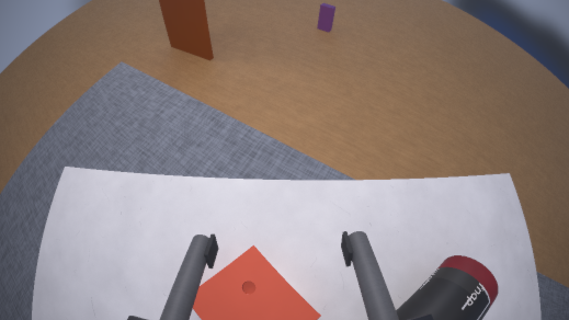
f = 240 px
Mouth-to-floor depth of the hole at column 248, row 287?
about 0.004 m
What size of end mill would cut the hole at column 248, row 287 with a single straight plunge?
about 0.010 m
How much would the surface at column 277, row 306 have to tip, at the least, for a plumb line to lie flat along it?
about 90°
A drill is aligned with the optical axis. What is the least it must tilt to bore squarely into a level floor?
about 31°
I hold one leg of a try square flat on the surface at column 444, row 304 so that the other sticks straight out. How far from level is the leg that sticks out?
about 53°
